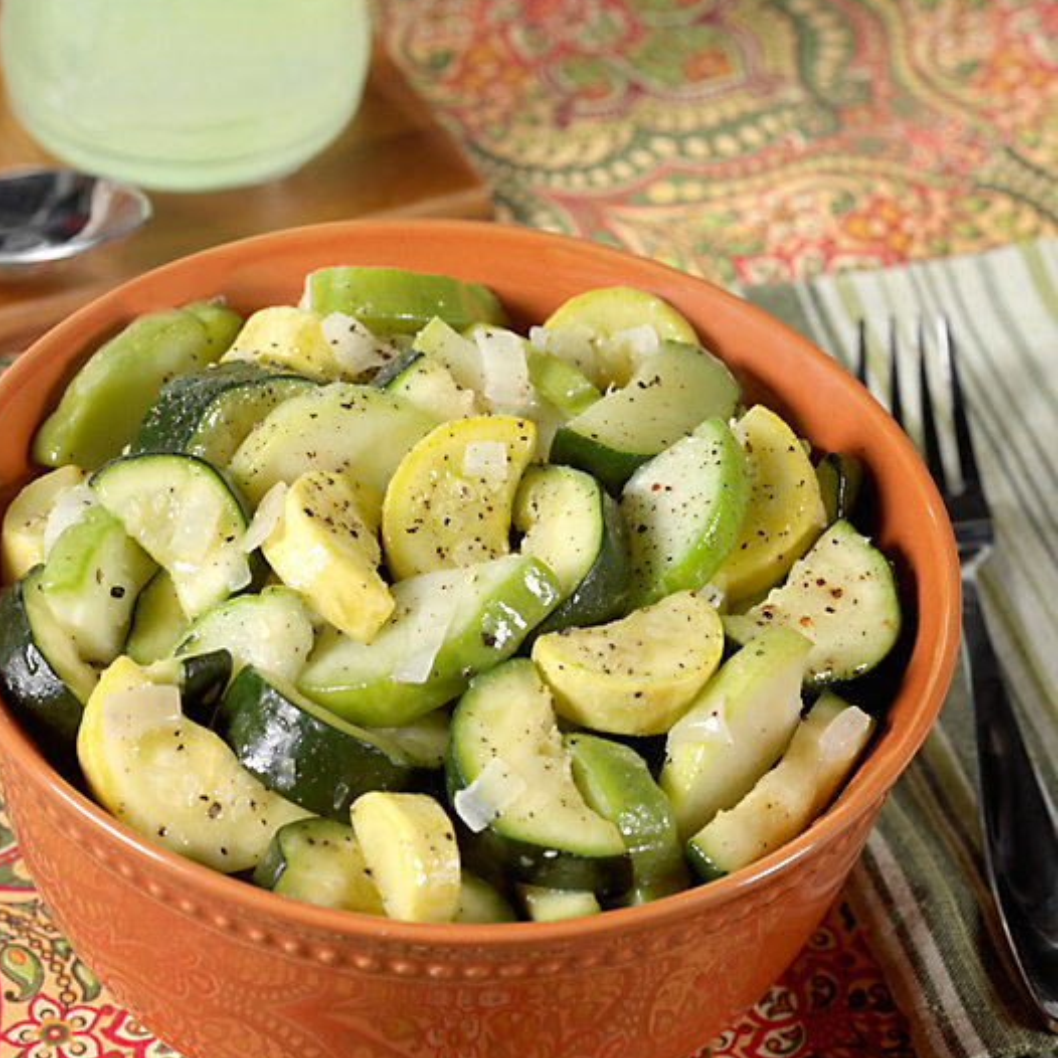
Prompt: Any idea how wide the zucchini slice at (431, 640) is? Measure in meters.
Response: In reality, the zucchini slice at (431, 640) is 0.019 metres wide.

Prompt: What's the overall length of the diced onion piece at (425, 638)? Measure in meters.
Response: The real-world length of the diced onion piece at (425, 638) comes to approximately 0.015 metres.

Prompt: Is the fork tine at (960, 413) or is the zucchini slice at (431, 640) the farther one from the camera?
Response: From the camera's viewpoint, the farther of the fork tine at (960, 413) and the zucchini slice at (431, 640) is the fork tine.

Prompt: What's the distance from my viewpoint to the green vegetable chunk at (129, 381)? Measure in meters.
Response: The green vegetable chunk at (129, 381) is at a depth of 0.445 metres.

